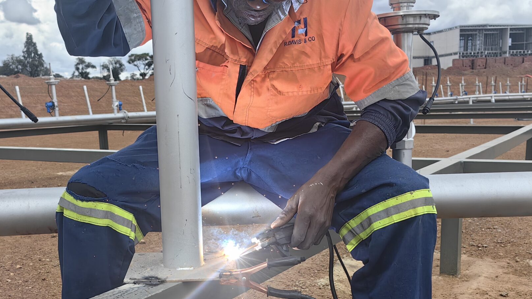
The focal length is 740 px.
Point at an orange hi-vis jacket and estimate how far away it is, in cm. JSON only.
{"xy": [280, 49], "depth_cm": 163.2}
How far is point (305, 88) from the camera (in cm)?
164.1
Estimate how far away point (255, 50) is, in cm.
165.5
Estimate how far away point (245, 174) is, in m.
1.64
